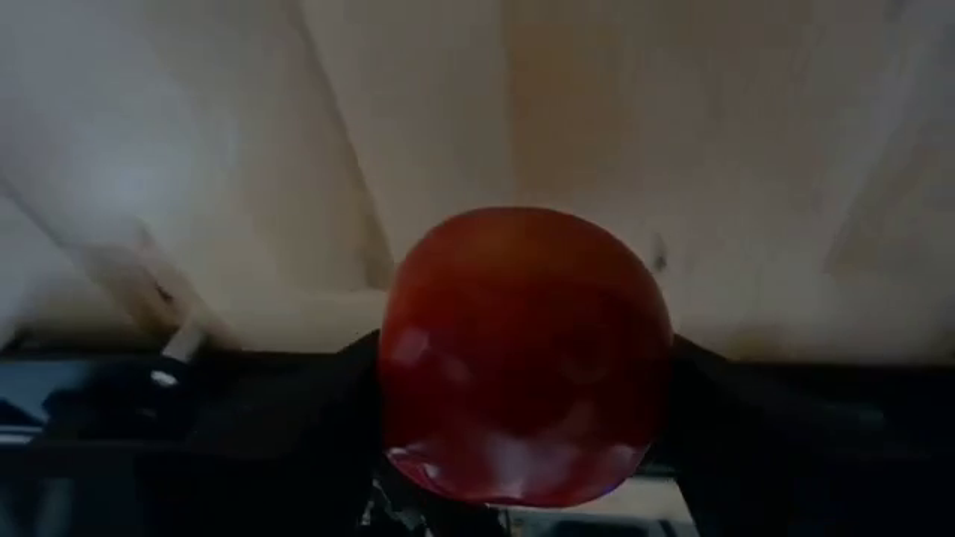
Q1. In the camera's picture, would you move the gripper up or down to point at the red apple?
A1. up

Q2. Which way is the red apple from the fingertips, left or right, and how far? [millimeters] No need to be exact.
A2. 4 millimeters to the left

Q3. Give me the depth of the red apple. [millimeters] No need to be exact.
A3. about 76 millimeters

